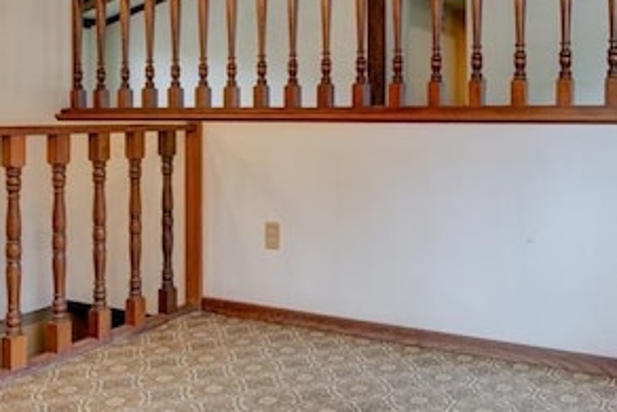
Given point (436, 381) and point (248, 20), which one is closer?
point (436, 381)

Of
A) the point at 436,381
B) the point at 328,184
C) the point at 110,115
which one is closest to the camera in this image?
the point at 436,381

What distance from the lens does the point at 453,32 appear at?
294 inches

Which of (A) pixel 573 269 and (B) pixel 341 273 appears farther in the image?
(B) pixel 341 273

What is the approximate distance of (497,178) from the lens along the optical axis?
8.75ft

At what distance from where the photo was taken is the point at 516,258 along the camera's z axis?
2661 mm

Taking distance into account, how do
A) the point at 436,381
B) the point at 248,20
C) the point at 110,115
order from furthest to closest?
1. the point at 248,20
2. the point at 110,115
3. the point at 436,381

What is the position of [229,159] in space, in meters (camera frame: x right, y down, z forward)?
(-0.37, -0.23, 3.38)

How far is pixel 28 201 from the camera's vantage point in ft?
12.9

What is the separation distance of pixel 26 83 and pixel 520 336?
2889 millimetres

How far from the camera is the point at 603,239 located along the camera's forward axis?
97.3 inches

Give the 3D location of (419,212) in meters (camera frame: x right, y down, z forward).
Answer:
(0.47, 0.02, 2.87)

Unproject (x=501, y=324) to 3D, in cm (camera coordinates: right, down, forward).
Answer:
(76, 46, 271)

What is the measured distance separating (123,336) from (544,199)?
1.82m

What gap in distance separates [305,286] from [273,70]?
4038 millimetres

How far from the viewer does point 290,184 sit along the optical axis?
3213 mm

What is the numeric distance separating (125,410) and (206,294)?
116 centimetres

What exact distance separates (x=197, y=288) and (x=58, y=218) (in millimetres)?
852

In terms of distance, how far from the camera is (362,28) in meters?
3.01

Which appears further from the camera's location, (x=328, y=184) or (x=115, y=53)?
(x=115, y=53)

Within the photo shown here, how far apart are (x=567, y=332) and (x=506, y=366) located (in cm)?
26

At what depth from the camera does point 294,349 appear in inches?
113

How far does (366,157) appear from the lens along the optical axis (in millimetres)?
2981
